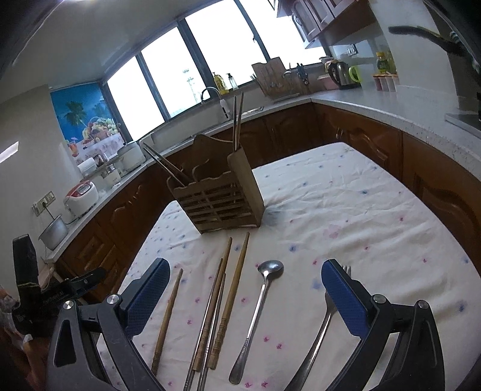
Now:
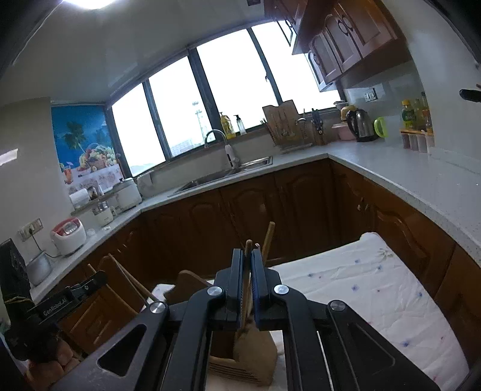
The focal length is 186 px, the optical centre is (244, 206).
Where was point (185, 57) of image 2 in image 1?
[175, 28]
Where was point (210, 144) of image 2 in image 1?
[205, 102]
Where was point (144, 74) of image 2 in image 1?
[136, 47]
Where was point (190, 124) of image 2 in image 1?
[185, 86]
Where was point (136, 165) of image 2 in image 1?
[136, 131]
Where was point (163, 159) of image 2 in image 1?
[162, 121]
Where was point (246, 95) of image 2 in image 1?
[236, 56]
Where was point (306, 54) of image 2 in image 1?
[290, 17]
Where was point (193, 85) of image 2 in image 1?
[185, 51]
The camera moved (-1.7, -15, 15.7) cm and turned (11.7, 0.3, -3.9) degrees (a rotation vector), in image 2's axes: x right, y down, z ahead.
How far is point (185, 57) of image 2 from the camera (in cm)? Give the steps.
In image 1: (175, 28)
Lens distortion: too large to triangulate
Depth ≈ 146.8 cm
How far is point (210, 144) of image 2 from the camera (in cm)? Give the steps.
In image 1: (205, 102)
Lens distortion: too large to triangulate
Depth ≈ 165.5 cm
